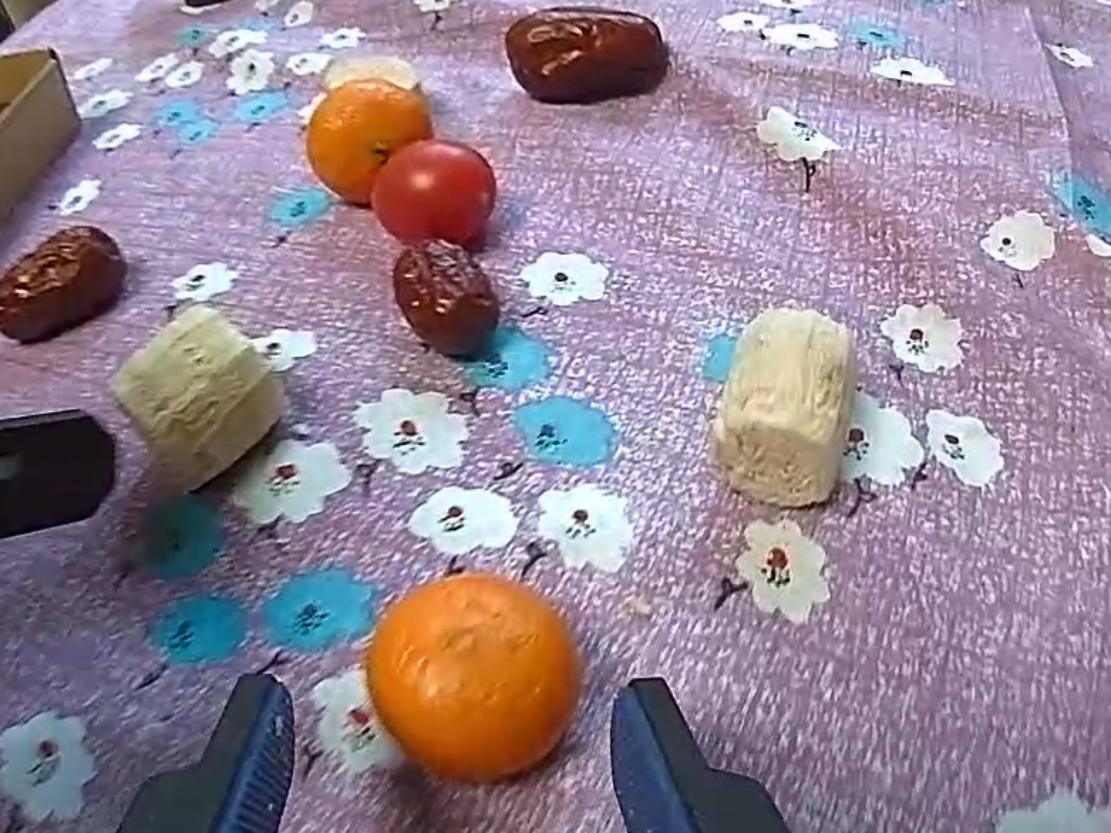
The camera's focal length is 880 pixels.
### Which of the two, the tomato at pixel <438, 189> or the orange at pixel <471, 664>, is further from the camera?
My answer is the tomato.

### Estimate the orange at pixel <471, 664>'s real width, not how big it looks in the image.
Just about 3.4 centimeters.

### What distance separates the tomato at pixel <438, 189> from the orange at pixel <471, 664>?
The distance is about 12.9 centimeters.

